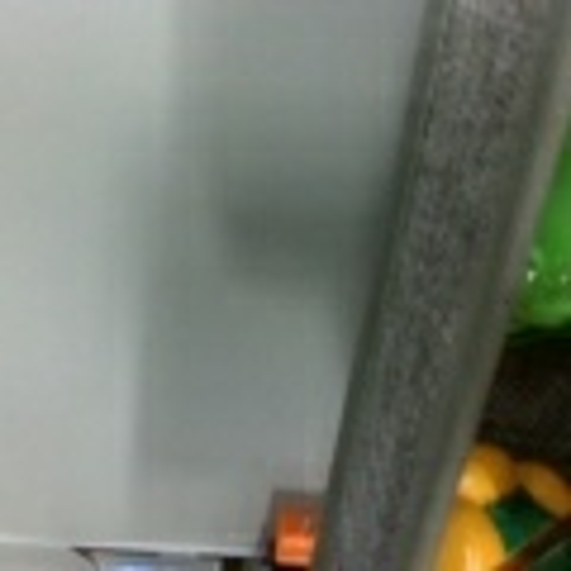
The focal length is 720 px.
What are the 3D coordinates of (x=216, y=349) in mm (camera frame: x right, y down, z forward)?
(-35, 16, 270)

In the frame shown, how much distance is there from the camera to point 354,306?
267 millimetres

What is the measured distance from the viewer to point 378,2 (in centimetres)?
22.6

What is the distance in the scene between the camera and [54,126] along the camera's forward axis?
0.233 m

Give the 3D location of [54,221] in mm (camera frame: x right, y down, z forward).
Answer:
(-86, -29, 245)

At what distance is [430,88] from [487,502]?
0.085 meters

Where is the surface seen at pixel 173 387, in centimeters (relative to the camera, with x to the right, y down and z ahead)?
(-5.2, 3.0, 27.5)

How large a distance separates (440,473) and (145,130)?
0.549ft

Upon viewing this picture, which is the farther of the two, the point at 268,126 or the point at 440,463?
the point at 268,126

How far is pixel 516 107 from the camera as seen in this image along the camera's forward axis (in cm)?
9.8

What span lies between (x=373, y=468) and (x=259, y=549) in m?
0.181

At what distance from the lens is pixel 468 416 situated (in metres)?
0.105

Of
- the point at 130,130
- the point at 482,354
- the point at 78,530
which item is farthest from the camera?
the point at 78,530

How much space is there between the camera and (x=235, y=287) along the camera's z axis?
0.261 m

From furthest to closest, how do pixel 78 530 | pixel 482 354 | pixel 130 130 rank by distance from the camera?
1. pixel 78 530
2. pixel 130 130
3. pixel 482 354

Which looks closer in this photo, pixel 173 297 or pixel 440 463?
pixel 440 463

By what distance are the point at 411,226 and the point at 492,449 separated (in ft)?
0.171

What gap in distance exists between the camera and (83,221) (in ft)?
0.806

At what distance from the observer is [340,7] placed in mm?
225

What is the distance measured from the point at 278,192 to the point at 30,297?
95 mm

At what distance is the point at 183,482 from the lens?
0.294m

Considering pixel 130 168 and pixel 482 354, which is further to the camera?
pixel 130 168
